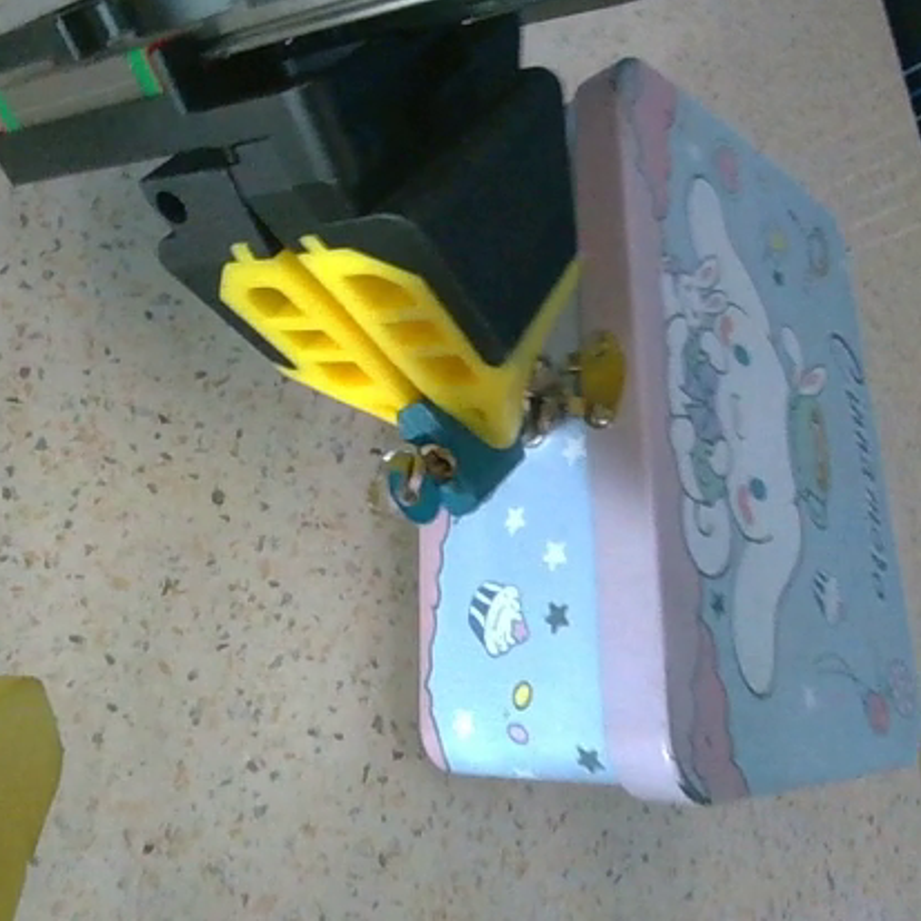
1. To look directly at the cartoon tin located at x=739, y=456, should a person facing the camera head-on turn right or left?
left
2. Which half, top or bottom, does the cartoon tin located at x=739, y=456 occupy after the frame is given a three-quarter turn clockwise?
top
